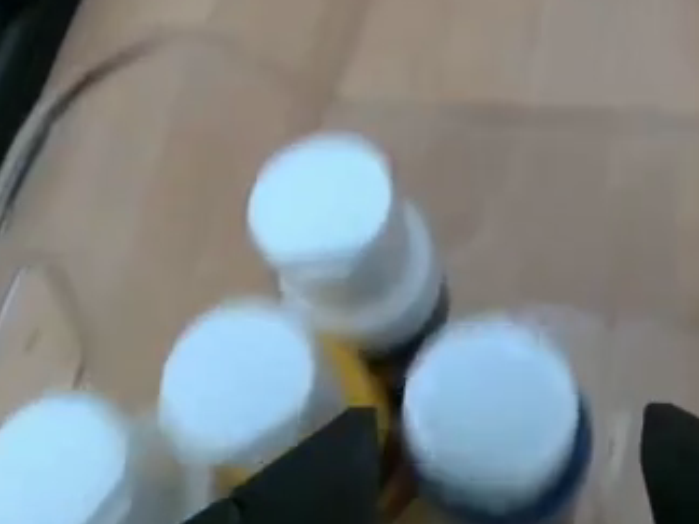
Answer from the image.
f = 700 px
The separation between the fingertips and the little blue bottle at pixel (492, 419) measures 0.01 m.
